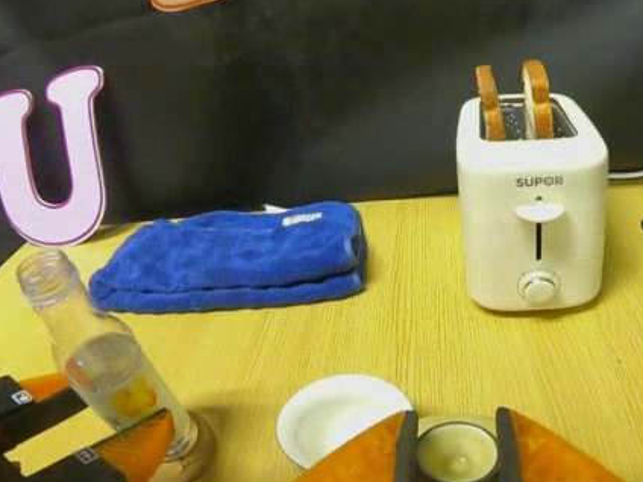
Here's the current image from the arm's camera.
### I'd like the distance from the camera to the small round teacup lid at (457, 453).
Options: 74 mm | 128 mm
128 mm

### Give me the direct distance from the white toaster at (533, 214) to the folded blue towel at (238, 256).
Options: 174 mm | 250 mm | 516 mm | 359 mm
359 mm

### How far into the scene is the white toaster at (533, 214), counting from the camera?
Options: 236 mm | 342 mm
342 mm

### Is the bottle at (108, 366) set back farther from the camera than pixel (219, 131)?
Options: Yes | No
No

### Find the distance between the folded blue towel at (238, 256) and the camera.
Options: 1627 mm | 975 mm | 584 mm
584 mm

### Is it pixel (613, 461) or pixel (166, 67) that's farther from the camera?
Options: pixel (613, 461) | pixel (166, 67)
pixel (166, 67)

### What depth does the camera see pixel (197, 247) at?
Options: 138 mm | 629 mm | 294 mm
629 mm

